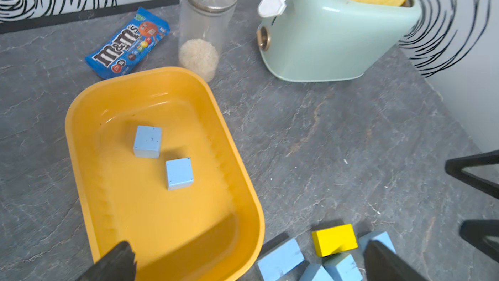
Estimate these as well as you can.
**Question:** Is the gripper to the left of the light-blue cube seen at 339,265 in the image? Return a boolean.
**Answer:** true

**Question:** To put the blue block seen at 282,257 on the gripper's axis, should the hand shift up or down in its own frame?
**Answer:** down

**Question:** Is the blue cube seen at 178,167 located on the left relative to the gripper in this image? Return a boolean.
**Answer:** true

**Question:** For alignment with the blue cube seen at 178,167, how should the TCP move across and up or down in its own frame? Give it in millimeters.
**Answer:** 87 mm left, then 105 mm down

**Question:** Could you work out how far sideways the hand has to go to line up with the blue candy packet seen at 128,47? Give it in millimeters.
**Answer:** 187 mm left

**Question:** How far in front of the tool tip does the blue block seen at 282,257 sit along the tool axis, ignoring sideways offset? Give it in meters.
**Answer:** 0.131 m

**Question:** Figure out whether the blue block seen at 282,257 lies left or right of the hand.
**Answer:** right

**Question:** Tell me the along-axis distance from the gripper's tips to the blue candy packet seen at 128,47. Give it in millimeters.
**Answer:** 311 mm

